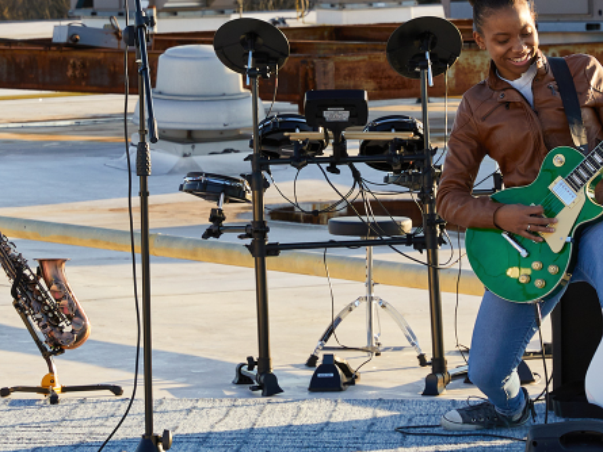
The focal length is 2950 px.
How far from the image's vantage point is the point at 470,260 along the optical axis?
11.6 m

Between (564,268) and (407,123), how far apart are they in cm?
322

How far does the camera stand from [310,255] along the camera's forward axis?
18184mm

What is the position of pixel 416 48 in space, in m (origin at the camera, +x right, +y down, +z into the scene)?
(0.55, -0.85, 14.01)

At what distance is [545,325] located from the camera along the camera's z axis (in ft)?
53.7

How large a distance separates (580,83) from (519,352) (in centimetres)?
116

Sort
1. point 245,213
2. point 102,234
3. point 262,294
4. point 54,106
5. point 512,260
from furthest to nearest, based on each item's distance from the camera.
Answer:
point 54,106
point 245,213
point 102,234
point 262,294
point 512,260

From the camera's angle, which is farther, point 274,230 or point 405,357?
point 274,230

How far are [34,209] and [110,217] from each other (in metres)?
1.46

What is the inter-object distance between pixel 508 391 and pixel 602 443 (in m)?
2.03

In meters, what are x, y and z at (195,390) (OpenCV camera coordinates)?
(-0.50, 0.78, 14.07)

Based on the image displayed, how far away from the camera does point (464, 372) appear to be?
14192mm

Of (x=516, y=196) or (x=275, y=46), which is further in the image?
(x=275, y=46)

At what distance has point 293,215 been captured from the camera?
24029 mm

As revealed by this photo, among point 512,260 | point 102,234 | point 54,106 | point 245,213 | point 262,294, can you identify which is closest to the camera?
point 512,260

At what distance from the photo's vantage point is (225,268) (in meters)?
20.7

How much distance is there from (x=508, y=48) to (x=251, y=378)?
10.9 feet

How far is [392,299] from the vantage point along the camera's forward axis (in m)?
18.0

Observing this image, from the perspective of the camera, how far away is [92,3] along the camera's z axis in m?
58.9

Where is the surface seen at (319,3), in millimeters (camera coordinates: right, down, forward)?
(390, -4934, 65286)

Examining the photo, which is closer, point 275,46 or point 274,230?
point 275,46

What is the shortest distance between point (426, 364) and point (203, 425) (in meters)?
2.39

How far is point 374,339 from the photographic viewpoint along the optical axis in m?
15.4
